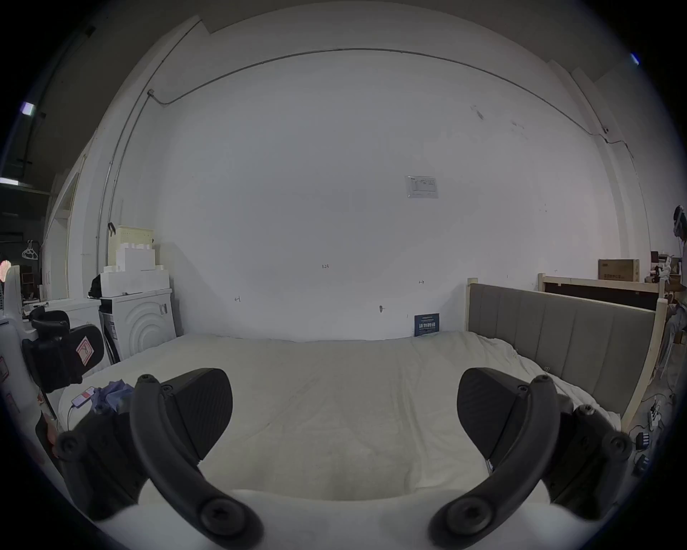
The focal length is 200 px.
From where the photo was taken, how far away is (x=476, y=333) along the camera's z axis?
1.004 metres

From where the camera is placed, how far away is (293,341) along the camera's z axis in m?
1.277

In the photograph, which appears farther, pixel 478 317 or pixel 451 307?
pixel 451 307

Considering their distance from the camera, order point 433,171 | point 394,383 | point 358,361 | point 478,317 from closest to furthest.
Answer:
point 394,383, point 358,361, point 478,317, point 433,171

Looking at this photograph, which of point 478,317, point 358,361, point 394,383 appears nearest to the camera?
point 394,383

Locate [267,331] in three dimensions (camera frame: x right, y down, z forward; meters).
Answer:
(-0.518, 0.382, 1.294)

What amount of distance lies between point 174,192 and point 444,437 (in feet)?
7.630

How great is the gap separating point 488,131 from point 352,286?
5.851ft

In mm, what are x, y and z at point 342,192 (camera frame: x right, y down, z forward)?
(-2, -543, 1254)

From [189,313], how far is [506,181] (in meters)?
2.796

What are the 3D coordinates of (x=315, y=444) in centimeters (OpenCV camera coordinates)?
(-7.0, 42.8, 39.7)

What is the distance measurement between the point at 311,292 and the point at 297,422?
864mm

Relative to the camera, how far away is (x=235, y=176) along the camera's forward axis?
128.3 cm

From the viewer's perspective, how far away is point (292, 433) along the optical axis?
43.4 centimetres

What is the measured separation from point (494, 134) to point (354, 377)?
2.122 meters

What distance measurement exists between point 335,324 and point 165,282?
1380mm

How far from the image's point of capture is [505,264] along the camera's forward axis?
3.984 ft

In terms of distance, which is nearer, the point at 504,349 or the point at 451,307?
the point at 504,349

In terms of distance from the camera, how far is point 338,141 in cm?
124.2

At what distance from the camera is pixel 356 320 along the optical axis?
4.167 feet

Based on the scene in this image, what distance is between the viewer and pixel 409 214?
4.069 ft

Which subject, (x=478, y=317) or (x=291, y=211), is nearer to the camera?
(x=478, y=317)

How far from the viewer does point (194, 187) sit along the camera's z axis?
1.297 metres
